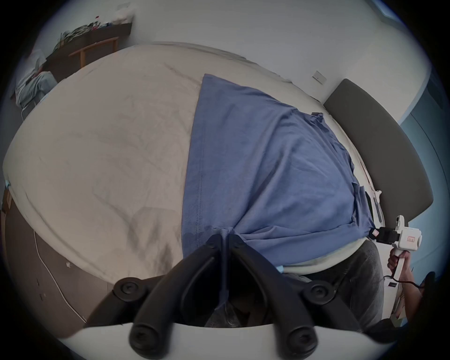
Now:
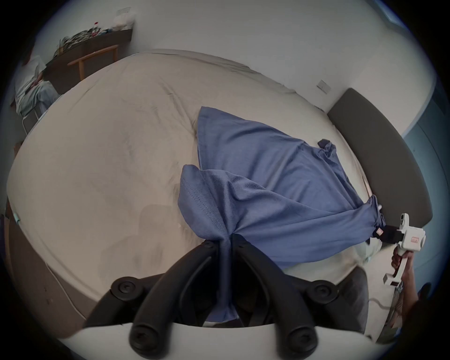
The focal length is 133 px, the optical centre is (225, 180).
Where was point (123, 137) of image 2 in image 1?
[127, 95]
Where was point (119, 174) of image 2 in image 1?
[120, 118]
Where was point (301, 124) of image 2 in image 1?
[298, 105]
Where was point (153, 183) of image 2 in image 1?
[154, 123]
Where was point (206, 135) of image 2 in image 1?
[207, 95]
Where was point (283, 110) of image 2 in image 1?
[279, 91]
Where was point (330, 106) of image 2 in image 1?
[326, 97]
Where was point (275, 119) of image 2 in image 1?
[272, 96]
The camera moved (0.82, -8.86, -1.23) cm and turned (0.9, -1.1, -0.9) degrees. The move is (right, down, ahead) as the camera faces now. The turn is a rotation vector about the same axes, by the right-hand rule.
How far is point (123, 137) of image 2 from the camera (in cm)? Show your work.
Match in image 1: (127, 95)
Lens distortion: too large to triangulate
Depth by eye ≈ 20.4 cm
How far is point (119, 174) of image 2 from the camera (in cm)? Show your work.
Match in image 1: (120, 118)
Lens distortion: too large to triangulate
Depth by eye ≈ 17.0 cm
